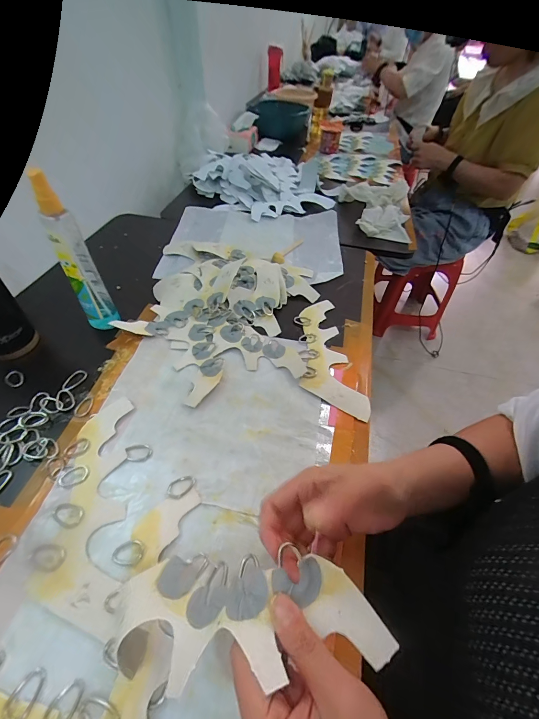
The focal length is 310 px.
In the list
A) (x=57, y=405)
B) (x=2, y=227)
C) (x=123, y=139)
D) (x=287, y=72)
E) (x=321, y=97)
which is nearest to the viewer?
(x=57, y=405)

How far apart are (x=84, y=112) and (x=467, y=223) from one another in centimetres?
129.4

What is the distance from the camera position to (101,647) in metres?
0.25

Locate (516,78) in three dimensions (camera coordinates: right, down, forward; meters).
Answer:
(0.803, -0.916, 1.016)

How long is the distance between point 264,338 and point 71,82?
938mm

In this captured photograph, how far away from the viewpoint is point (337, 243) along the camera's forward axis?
678mm

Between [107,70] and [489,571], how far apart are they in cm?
120.6

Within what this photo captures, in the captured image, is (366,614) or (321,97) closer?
(366,614)

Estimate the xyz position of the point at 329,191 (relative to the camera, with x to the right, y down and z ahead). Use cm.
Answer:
(16.8, -47.2, 87.4)

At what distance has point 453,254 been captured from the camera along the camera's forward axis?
1236mm

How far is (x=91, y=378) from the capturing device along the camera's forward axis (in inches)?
16.84

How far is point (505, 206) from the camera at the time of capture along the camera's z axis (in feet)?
3.85

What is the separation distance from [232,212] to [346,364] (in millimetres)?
506

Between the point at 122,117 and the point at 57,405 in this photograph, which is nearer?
the point at 57,405

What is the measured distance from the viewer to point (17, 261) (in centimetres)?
53.0

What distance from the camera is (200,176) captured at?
79.8 cm

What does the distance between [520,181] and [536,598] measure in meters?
1.35

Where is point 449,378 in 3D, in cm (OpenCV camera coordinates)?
(85.1, 9.0, 147.8)

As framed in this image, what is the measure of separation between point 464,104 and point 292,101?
707mm

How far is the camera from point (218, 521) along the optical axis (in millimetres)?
313

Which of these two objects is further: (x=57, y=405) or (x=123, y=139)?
(x=123, y=139)

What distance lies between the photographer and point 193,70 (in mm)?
849

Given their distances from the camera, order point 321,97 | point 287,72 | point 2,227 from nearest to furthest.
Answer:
point 2,227, point 321,97, point 287,72
